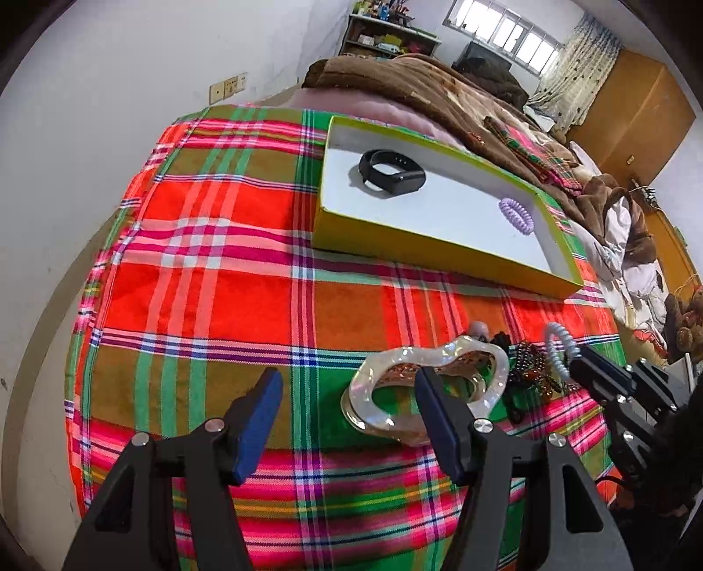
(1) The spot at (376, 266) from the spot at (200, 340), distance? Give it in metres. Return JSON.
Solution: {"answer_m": 0.118}
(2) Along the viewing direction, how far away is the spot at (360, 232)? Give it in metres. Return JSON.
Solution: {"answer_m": 0.158}
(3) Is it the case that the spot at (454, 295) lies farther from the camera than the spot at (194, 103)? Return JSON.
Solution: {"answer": false}
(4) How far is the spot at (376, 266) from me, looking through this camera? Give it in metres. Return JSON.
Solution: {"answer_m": 0.178}
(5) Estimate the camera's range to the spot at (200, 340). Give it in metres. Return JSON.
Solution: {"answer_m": 0.123}
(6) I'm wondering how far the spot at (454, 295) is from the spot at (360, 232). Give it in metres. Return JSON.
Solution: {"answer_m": 0.084}
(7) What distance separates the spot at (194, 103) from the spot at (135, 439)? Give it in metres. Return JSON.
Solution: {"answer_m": 1.112}
